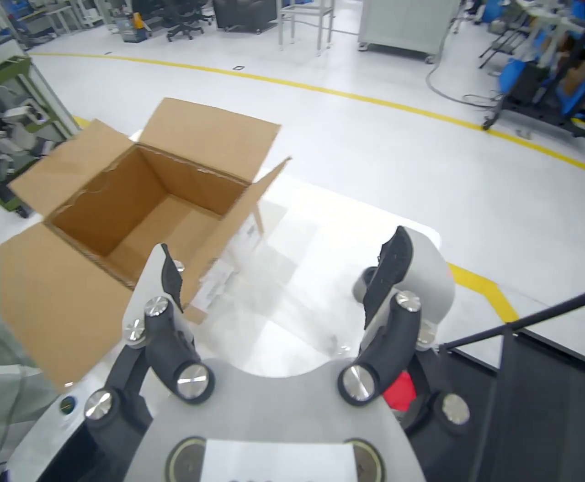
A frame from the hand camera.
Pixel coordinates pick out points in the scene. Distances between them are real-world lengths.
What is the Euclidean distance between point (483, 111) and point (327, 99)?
around 1.47 m
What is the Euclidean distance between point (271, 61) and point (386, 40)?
around 1.40 m
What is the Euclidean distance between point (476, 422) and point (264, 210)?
around 1.09 m
